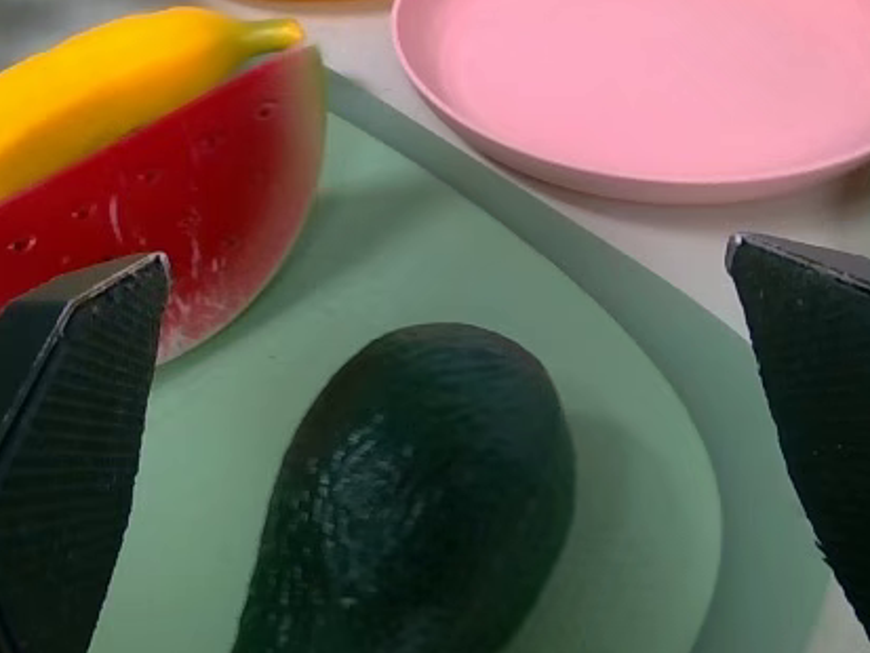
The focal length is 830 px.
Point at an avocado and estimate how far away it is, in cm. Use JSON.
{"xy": [405, 529], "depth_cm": 14.0}
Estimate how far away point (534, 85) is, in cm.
29.8
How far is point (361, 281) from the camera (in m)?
0.240
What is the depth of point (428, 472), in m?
0.145
